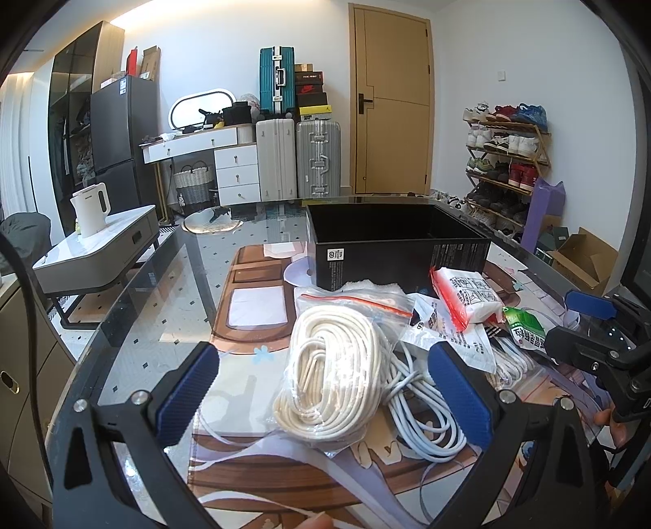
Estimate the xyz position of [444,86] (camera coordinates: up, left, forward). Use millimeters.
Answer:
(1872, -1228, 1807)

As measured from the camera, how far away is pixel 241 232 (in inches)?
17.12

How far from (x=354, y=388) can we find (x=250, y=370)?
9.0 centimetres

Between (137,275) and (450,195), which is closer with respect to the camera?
(137,275)

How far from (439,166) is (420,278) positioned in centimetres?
263.5

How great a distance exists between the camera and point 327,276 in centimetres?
20.4

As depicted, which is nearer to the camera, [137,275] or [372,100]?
[137,275]

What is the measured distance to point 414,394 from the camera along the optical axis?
0.472 ft

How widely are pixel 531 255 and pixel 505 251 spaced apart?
7.7cm

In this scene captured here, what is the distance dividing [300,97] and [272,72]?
32.4 centimetres

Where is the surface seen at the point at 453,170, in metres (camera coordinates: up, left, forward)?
(0.992, -1.280, 2.098)

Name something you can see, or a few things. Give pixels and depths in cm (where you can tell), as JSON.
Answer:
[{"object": "shoe rack", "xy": [509, 159]}, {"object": "pale blue cable", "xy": [423, 411]}, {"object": "open black box", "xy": [391, 244], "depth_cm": 19.9}, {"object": "kettle", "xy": [92, 210]}, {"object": "cardboard box", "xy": [582, 256]}, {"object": "glass table", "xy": [163, 309]}]

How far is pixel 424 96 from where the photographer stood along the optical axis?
2019 millimetres

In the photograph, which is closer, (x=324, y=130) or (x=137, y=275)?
(x=137, y=275)

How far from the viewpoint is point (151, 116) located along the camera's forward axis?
1572mm

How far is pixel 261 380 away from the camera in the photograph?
165 mm

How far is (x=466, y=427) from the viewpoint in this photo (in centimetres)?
6.3

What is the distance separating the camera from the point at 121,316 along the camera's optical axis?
223 mm
